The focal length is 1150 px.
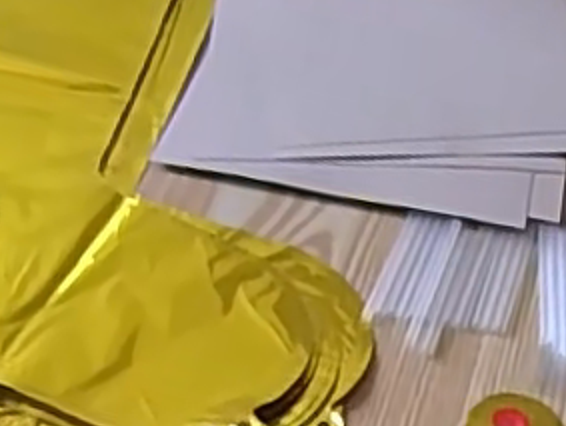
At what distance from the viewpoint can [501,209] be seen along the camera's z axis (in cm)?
57.3

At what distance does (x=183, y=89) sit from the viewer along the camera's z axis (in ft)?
2.13

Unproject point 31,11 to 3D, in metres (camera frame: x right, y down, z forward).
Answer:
(-0.151, -0.122, 0.700)

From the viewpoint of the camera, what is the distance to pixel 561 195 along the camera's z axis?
1.908 ft

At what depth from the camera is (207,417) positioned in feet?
1.55

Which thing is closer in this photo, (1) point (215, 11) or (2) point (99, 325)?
(2) point (99, 325)

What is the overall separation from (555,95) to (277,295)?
0.22 m

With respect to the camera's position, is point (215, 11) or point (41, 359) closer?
point (41, 359)

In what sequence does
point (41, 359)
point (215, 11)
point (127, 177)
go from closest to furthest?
point (41, 359), point (127, 177), point (215, 11)

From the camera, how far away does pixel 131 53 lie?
2.199 feet

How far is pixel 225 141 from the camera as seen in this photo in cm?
61.6

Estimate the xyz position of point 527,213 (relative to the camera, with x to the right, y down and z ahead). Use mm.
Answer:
(123, 0, 571)

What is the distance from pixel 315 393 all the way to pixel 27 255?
0.507 ft

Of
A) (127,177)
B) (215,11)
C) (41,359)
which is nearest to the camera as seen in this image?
(41,359)

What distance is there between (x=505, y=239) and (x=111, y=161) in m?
0.21

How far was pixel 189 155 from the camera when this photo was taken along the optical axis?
23.93 inches

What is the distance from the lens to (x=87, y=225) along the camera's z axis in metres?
0.56

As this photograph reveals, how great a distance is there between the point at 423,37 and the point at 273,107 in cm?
11.1

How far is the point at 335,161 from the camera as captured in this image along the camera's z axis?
1.994 feet

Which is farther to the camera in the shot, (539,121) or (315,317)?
(539,121)

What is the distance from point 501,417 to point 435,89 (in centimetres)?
23.0

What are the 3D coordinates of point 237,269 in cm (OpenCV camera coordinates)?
(-2.1, 2.6, 54.3)

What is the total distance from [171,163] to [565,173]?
0.21 m
